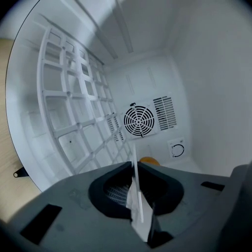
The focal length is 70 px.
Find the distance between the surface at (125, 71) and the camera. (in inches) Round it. 6
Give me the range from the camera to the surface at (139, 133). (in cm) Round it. 19
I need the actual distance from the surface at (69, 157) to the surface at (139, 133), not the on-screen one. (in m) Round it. 0.24
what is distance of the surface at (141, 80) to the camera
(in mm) 159
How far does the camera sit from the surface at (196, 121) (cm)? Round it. 14
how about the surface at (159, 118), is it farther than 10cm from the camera Yes
